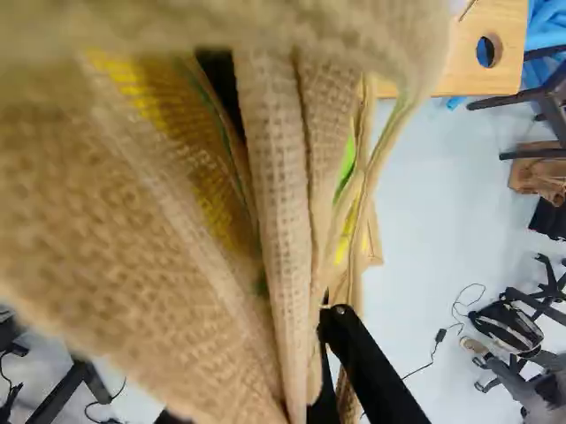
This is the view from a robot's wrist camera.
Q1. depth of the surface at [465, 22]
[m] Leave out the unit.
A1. 0.476

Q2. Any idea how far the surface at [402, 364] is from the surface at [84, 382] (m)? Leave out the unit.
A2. 2.383

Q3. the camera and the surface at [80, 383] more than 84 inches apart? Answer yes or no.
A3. no

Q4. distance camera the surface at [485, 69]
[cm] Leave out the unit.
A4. 51.1

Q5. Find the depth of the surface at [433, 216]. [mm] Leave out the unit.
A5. 1410

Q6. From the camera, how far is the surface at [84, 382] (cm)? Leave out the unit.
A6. 139.7

